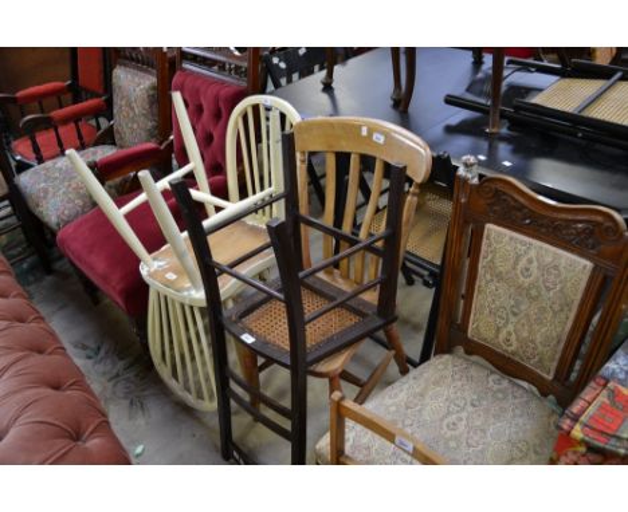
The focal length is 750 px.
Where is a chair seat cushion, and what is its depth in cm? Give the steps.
Position in the image: (456, 416)
Endpoints: (325, 434), (556, 416)
Span in pixels = sqrt((556 - 325)**2 + (434 - 416)**2) = 232 px
Real span ~ 48.0 cm
Distance from the camera = focal length * real span / span in pixels = 750 * 48.0 / 232 = 155.2 cm
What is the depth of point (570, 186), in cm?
174.4
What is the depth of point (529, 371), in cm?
157.1
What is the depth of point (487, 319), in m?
1.593
